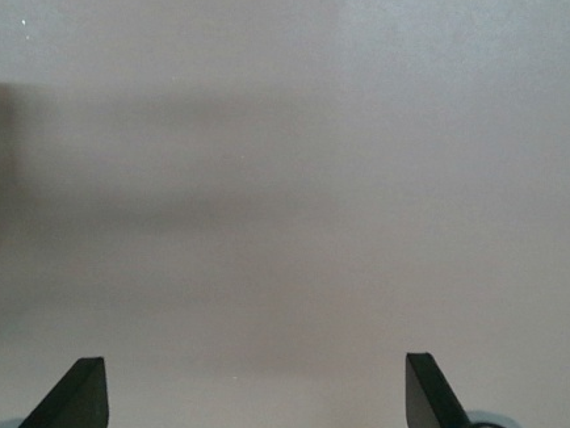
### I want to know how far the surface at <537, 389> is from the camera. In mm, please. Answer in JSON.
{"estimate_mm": 562}

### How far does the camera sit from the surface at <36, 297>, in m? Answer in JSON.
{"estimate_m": 0.563}

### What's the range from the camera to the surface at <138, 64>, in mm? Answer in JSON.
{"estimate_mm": 476}

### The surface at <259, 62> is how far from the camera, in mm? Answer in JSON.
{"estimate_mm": 469}

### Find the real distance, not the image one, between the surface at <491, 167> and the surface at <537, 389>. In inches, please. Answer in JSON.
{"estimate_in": 10.2}

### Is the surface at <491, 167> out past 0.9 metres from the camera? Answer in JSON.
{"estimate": false}

